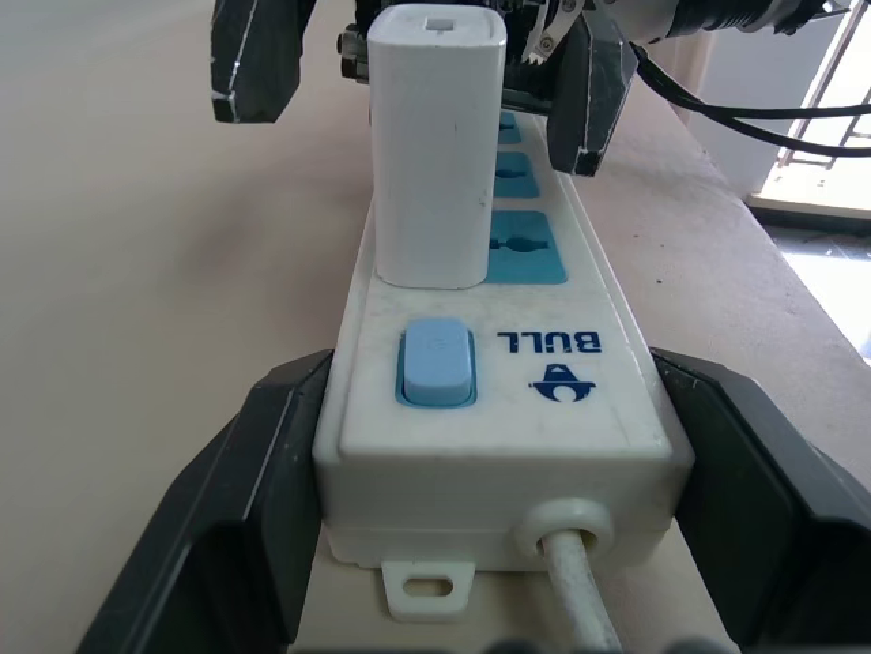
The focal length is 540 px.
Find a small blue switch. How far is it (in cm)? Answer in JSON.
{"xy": [437, 348], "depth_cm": 9.1}
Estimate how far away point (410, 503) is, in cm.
8.4
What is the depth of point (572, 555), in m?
0.081
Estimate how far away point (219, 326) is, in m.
0.156
